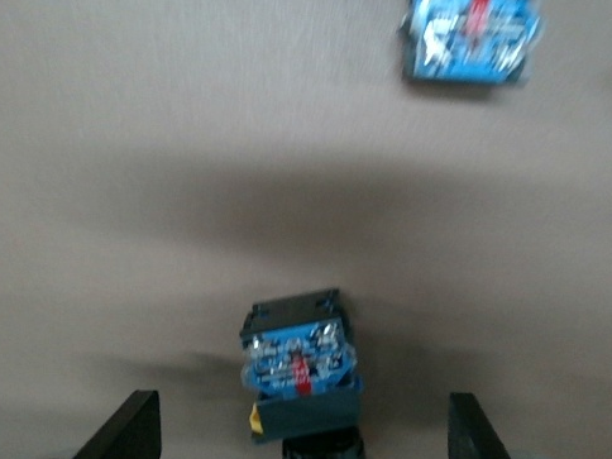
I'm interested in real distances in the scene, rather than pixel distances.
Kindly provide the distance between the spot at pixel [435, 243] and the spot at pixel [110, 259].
Just about 0.117 m.
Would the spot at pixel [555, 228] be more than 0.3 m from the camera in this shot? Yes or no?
No.
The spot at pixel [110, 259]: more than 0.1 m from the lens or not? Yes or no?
Yes.
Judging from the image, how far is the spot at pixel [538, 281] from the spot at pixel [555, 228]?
0.021 m or so.
